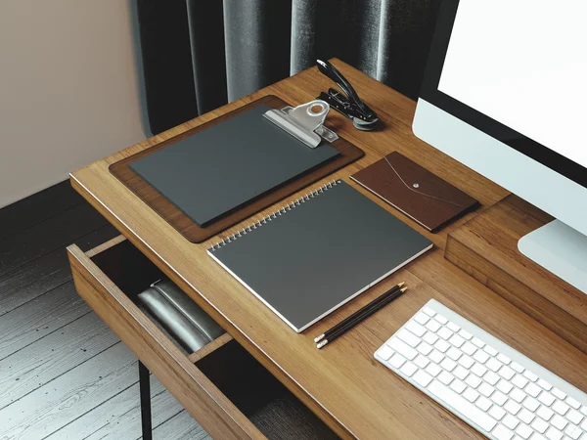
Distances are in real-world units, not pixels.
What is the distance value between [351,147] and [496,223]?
0.94 ft

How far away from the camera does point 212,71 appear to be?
1995 millimetres

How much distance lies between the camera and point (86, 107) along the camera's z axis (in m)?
2.06

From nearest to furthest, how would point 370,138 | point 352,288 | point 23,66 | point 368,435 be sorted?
point 368,435, point 352,288, point 370,138, point 23,66

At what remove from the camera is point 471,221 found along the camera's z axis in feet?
3.32

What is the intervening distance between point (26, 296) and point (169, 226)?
893mm

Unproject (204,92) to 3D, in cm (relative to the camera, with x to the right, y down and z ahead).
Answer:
(-24, -35, 204)

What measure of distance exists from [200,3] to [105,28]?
30cm

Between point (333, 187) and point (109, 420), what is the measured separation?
30.6 inches

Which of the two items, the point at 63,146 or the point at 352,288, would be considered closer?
the point at 352,288

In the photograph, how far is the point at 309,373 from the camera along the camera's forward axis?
33.8 inches

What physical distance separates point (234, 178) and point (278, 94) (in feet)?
0.89

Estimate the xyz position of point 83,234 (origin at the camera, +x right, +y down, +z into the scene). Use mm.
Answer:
(-552, 37, 1953)

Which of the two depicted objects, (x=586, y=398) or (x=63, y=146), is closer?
(x=586, y=398)

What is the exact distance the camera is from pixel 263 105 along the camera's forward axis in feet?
4.14

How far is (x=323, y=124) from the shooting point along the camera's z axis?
1221 millimetres

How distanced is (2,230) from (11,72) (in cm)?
41

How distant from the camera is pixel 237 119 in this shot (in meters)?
1.22

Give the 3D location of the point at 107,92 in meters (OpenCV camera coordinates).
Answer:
(-0.52, -0.36, 2.08)

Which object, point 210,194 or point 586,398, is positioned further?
point 210,194

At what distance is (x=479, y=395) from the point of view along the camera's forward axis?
828mm

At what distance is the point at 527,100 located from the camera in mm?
884

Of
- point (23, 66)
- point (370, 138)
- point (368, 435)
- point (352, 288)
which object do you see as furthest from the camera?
point (23, 66)
